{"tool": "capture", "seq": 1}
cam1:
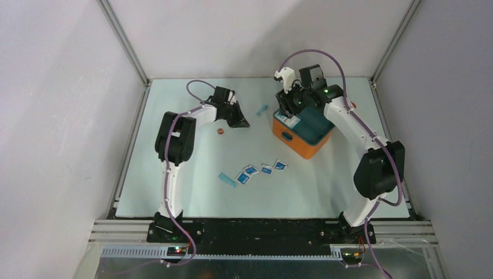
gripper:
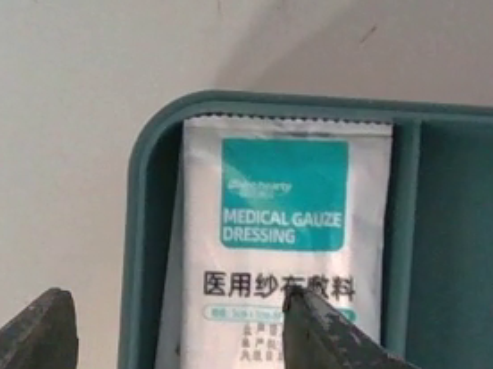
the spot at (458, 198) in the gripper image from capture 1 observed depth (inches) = 9
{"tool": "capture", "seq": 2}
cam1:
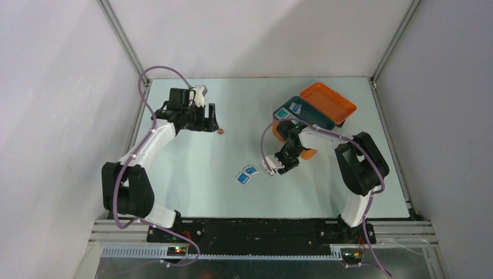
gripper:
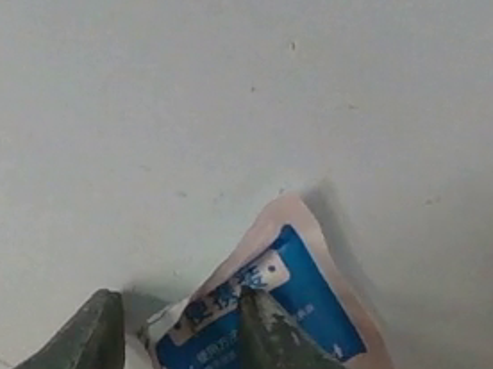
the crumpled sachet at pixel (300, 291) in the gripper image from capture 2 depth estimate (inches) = 6
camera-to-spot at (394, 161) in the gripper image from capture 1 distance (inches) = 9
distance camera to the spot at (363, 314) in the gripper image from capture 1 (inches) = 9
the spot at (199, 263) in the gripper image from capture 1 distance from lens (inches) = 9
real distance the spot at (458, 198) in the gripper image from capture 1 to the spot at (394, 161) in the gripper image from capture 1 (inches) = 1
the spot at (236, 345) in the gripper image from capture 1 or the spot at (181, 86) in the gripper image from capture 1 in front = spot at (236, 345) in the gripper image from capture 1
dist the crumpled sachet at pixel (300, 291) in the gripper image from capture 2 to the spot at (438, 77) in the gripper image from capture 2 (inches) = 2
